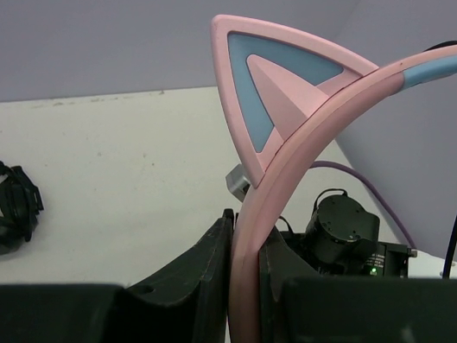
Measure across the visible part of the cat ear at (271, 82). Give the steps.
Actual size ≈ 4.1 cm
Edge pixels: (212, 22), (307, 118)
Size in the image = √((307 − 212)² + (118 − 22)²) = 135 px
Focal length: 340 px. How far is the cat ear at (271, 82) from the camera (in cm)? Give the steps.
Depth = focal length × actual size ÷ size in the image = 340 × 4.1 ÷ 135 = 10.3 cm
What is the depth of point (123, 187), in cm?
68.1
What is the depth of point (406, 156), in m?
0.879
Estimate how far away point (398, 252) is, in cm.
39.8
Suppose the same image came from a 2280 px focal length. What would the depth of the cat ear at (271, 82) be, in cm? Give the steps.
Depth = focal length × actual size ÷ size in the image = 2280 × 4.1 ÷ 135 = 69.2 cm
